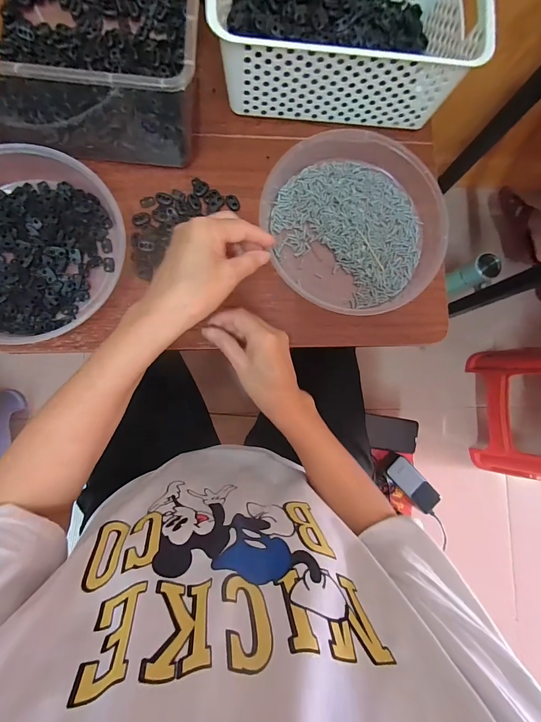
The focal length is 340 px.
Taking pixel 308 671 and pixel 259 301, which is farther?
pixel 259 301

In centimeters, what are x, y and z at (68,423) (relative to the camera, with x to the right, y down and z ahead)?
(-16.3, 5.1, 27.2)

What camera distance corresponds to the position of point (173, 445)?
0.541m

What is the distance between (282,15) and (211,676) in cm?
65.6

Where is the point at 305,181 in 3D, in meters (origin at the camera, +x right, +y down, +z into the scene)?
(0.047, -0.238, 0.448)

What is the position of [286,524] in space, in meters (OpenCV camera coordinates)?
(0.014, 0.141, 0.290)

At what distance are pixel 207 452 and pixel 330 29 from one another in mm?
574

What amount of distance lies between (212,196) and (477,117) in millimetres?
751

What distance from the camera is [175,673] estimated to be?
17.4 cm

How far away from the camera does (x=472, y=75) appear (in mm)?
734

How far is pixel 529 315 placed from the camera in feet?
3.428

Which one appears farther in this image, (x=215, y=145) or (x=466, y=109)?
(x=466, y=109)

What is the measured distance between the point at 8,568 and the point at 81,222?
36.6 cm

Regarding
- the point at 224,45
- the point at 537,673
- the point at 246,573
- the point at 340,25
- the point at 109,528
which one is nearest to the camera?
the point at 246,573

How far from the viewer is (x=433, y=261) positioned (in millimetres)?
427

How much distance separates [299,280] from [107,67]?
36.2cm

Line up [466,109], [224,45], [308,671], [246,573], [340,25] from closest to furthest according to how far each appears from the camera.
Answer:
[308,671] < [246,573] < [224,45] < [340,25] < [466,109]

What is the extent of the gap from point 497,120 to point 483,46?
44.2 centimetres

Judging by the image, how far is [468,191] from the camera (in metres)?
1.086

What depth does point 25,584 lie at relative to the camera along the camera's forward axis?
228mm

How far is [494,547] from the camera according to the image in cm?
95.9

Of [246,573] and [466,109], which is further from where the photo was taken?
[466,109]

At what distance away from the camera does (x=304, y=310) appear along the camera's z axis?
1.411 ft
